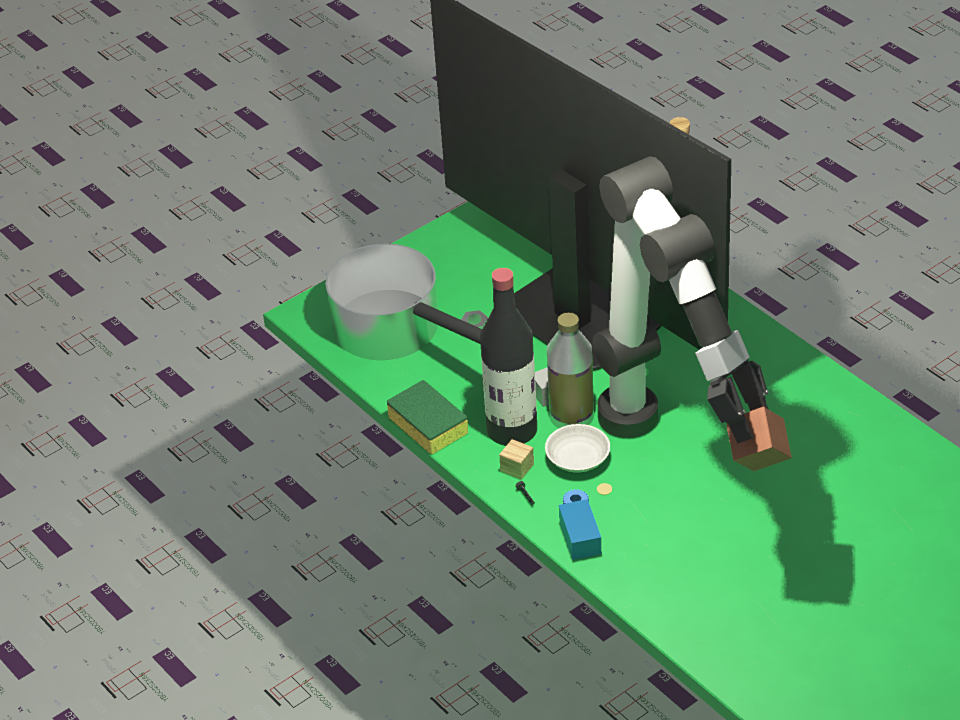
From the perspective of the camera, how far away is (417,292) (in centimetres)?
371.2

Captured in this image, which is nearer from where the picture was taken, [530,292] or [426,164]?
[530,292]

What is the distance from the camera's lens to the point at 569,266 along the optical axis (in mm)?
3558

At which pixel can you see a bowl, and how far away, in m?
(577, 447), 3.446 m

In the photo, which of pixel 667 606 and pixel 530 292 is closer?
pixel 667 606

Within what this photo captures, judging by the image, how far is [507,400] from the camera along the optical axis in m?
3.398

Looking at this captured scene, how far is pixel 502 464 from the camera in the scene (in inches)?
134.23

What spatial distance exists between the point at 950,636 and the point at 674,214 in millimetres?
678

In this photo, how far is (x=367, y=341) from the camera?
11.782ft

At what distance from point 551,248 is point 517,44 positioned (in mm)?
360

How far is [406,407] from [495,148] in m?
0.433

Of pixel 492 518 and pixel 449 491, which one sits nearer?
pixel 492 518

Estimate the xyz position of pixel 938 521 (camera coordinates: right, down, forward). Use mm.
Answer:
(646, 228, 3303)

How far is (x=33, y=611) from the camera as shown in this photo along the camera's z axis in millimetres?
4191

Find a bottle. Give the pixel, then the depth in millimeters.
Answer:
(508, 367), 3354 millimeters

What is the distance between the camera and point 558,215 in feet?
11.516

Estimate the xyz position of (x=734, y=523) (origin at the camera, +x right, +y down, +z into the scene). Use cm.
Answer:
(36.1, 23.2, 332.2)

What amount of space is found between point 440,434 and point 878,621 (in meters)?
0.700

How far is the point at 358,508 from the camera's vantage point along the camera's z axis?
170.70 inches
